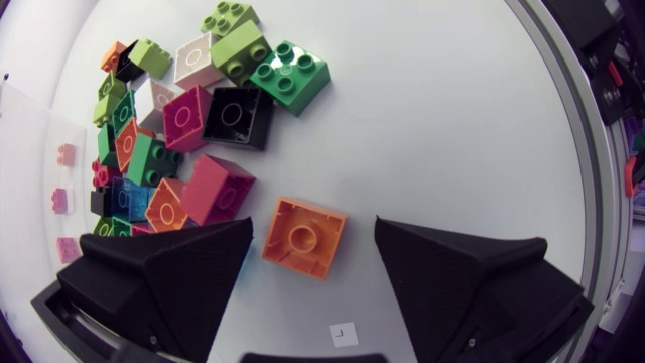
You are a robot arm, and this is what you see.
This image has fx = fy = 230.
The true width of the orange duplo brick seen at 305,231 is 3 cm.
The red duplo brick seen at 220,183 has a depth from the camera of 10 cm.
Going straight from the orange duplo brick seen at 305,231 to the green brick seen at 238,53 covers 10 cm.
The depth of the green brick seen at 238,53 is 11 cm.
